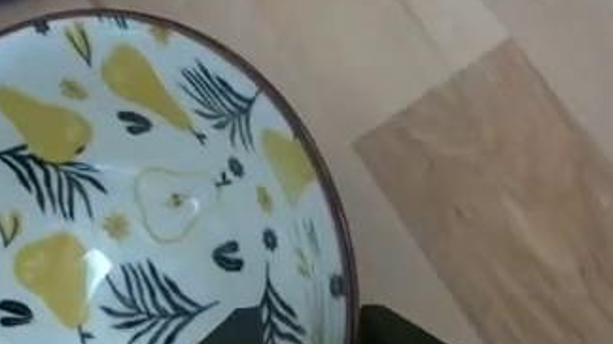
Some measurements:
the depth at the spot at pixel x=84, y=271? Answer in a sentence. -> I'd estimate 13.9 cm.
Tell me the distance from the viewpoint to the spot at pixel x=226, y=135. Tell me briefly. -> Roughly 12.7 cm.
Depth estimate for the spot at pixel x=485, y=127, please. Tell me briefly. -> Close to 15.4 cm.
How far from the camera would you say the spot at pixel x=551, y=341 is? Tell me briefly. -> About 13.8 cm from the camera.
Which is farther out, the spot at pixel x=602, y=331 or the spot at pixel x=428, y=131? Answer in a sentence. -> The spot at pixel x=428, y=131 is farther.
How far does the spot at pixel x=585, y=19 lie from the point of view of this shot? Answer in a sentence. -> It's 15.4 cm away.
